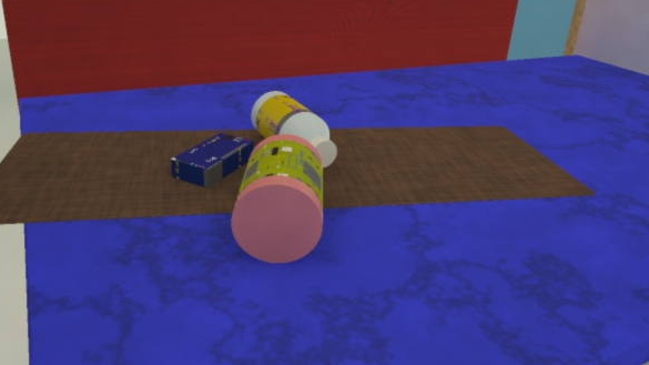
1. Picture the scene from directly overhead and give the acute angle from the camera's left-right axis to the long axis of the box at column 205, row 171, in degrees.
65
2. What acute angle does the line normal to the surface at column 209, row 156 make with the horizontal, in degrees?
90
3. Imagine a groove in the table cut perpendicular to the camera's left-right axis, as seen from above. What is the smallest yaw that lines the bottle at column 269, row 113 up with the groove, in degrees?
31
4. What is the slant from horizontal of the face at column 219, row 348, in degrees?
0
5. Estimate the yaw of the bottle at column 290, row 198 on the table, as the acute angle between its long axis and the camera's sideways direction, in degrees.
90
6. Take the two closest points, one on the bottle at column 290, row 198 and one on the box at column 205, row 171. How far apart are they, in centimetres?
4
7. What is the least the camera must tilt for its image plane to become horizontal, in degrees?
63
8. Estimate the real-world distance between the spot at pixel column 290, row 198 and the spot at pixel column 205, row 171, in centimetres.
15
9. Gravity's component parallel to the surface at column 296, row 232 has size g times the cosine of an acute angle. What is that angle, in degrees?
0
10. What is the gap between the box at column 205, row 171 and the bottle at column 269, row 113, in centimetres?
2
